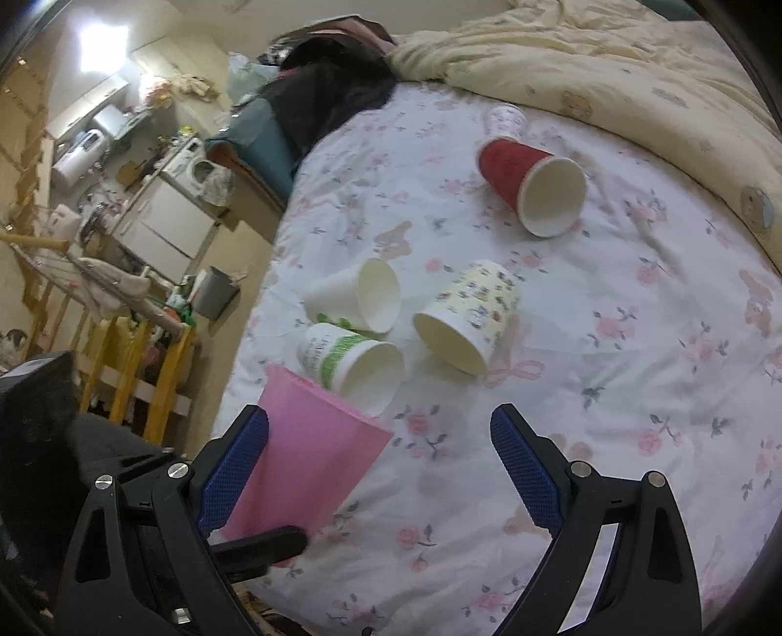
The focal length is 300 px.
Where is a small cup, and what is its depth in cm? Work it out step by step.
Location: (359, 378)
Endpoints: (304, 339), (398, 388)
Apparent span = √((398 - 304)² + (388 - 339)²) = 106 px
Actual span ≈ 9.5 cm
Depth = focal length · actual span / apparent span = 300 · 9.5 / 106 = 26.9 cm
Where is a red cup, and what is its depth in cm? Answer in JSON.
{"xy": [541, 186], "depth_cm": 22.6}
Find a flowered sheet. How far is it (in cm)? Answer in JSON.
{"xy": [631, 350], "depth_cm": 17.5}
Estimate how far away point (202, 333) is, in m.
1.566
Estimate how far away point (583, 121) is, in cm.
27.9
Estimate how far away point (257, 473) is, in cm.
11.0
